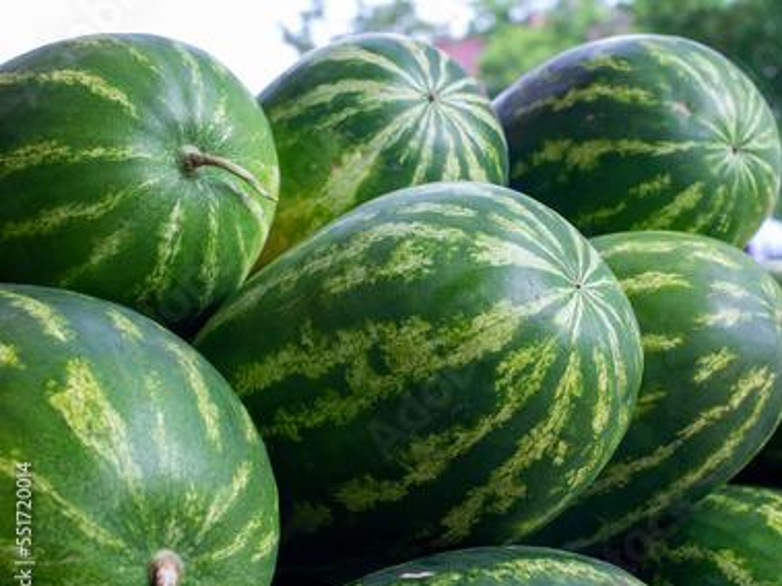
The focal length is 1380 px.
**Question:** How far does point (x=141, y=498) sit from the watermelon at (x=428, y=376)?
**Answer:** about 22.5 centimetres

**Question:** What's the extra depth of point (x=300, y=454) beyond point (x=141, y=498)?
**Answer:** about 17.7 centimetres

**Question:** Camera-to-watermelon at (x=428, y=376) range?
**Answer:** about 97.7 centimetres

